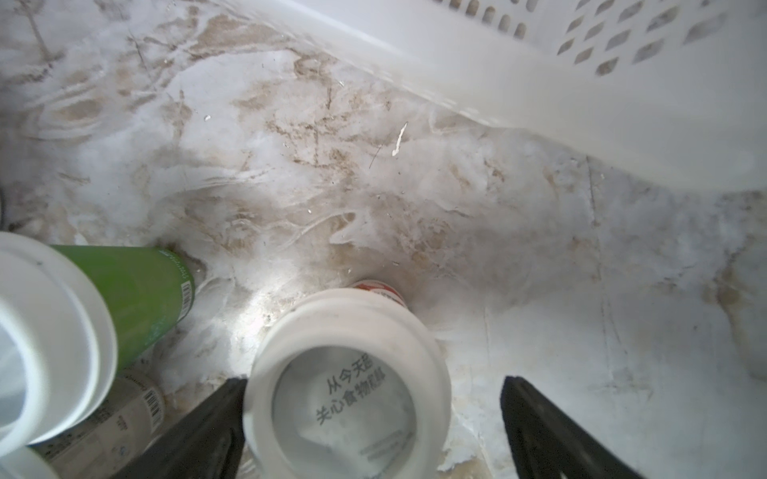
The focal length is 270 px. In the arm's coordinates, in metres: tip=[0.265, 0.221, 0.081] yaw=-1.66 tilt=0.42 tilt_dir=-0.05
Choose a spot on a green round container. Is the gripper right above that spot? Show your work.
Green round container: pixel (142, 280)
Spot straight below the gripper: (381, 322)
Error right in the picture ~ -0.112 m
Error up in the picture ~ 0.031 m
Picture right, in the arm's axes = (cos(yaw), sin(yaw)) = (cos(-1.66), sin(-1.66)) = (-0.089, -0.996)
Picture up, in the arm's axes = (-sin(yaw), cos(yaw)) = (0.996, -0.089)
Move = error right * picture right + error up * picture up = -0.112 * (-0.089, -0.996) + 0.031 * (0.996, -0.089) = (0.041, 0.109) m
Goal = tip + move = (0.265, 0.221) + (0.041, 0.109) = (0.306, 0.330) m
Distance to move = sqrt(0.041**2 + 0.109**2) = 0.116 m
Lined up (within 0.02 m)? 0.116 >= 0.02, so no
